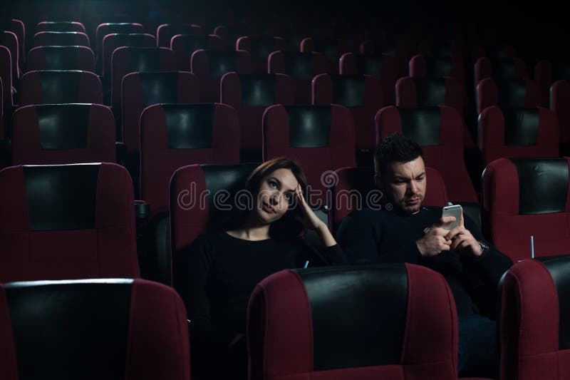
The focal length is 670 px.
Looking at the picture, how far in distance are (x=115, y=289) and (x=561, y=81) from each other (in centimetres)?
412

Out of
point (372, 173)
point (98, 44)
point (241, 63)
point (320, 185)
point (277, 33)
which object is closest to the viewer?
point (372, 173)

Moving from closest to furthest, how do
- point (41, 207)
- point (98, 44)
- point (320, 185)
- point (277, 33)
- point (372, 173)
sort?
1. point (41, 207)
2. point (372, 173)
3. point (320, 185)
4. point (98, 44)
5. point (277, 33)

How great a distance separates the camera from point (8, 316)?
3.49 feet

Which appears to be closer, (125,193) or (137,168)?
(125,193)

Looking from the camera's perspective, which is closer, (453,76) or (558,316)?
(558,316)

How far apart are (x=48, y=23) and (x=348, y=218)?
17.2ft

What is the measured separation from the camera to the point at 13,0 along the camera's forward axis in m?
8.34

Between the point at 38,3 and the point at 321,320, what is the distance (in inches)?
331

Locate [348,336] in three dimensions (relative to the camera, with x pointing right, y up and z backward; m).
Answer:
(0.11, -0.26, -1.18)

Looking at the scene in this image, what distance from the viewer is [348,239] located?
2092mm

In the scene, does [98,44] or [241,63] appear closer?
[241,63]

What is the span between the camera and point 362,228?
2113 mm

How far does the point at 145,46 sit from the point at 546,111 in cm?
344

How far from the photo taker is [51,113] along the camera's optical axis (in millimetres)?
2762

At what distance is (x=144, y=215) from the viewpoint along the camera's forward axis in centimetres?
224

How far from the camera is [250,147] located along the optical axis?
12.6ft

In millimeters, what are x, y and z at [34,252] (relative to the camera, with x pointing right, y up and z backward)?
(-714, -177, -1919)

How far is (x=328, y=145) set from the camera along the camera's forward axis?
3.09 m

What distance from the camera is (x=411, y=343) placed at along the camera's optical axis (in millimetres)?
1218

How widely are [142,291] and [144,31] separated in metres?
6.00

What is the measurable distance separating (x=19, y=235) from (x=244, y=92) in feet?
7.18

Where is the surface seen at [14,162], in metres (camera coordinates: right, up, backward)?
(-1.09, 0.11, -2.71)
